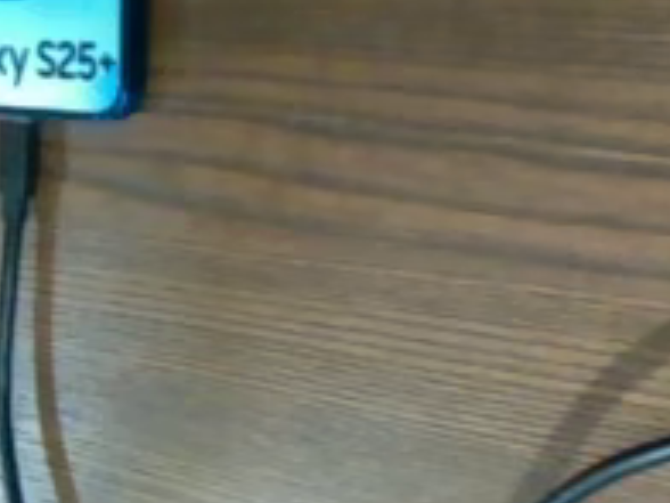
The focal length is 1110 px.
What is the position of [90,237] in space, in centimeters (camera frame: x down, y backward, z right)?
(-0.4, -27.4, -5.9)

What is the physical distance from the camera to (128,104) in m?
0.26

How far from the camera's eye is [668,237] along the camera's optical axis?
0.670 feet

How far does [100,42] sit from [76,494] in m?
0.11

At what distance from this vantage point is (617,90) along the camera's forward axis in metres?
0.20

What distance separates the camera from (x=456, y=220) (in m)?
0.23

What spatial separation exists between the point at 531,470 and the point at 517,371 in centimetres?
2.0

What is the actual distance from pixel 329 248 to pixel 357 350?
23mm

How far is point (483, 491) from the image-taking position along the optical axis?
0.758ft

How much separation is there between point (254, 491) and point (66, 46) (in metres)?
0.11

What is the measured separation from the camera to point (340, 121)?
0.23 meters

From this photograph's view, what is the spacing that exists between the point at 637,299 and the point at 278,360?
0.272 feet

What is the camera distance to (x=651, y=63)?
20.1 cm

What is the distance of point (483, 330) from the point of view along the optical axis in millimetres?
226

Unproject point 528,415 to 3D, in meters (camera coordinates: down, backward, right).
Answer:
(0.033, -0.224, 0.039)

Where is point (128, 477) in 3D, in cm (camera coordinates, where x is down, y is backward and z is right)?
(5.5, -27.8, -5.0)

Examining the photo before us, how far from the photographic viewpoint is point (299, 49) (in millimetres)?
238

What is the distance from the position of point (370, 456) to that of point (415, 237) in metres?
0.05
